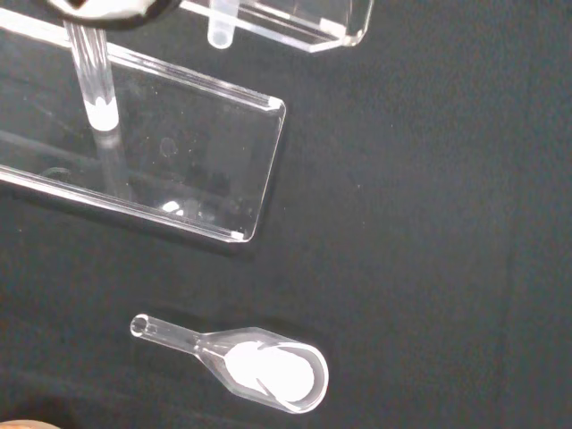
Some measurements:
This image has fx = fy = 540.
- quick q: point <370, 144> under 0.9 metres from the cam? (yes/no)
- yes
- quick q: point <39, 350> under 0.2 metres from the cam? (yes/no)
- no
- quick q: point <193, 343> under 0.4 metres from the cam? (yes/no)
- yes
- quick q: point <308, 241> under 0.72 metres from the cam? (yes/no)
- yes
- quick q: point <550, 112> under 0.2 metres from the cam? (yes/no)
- no
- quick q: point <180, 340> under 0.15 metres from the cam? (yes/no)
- no
